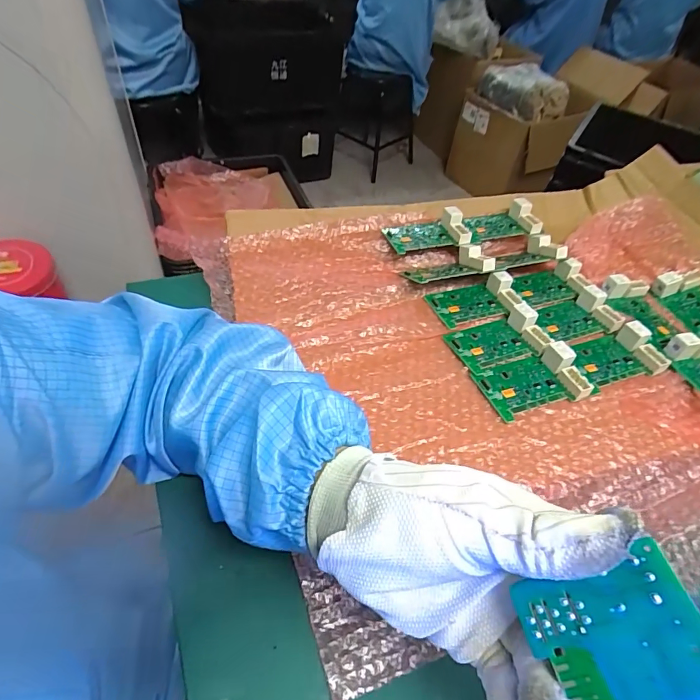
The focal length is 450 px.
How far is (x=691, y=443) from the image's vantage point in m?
0.392

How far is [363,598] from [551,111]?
7.713 ft

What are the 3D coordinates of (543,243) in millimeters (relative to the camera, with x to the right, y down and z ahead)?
(237, -131, 546)

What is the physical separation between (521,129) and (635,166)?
1.567 metres

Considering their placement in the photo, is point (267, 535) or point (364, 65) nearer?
point (267, 535)

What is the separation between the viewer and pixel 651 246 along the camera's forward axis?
22.45 inches

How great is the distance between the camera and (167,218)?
55.13 inches

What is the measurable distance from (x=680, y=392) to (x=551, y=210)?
31.0 cm

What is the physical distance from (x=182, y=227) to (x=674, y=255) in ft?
4.111

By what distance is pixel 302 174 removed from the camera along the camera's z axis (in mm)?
2289

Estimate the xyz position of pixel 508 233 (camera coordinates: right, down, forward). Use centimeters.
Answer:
(20.2, -14.8, 56.5)

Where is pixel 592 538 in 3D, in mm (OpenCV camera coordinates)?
(89, 69, 163)

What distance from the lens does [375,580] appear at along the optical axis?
7.98 inches

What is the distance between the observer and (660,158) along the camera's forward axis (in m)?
0.608

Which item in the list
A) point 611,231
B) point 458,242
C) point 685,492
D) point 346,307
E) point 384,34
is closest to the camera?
point 685,492

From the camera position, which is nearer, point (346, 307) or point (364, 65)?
point (346, 307)

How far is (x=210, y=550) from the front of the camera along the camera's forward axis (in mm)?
319

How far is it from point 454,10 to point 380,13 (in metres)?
0.607

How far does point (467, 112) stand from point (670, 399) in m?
1.988

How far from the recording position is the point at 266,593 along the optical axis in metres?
0.303

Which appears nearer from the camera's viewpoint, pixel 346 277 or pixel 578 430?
pixel 578 430

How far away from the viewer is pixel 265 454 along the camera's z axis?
240 millimetres

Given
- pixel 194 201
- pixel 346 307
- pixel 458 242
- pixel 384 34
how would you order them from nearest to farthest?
pixel 346 307, pixel 458 242, pixel 194 201, pixel 384 34
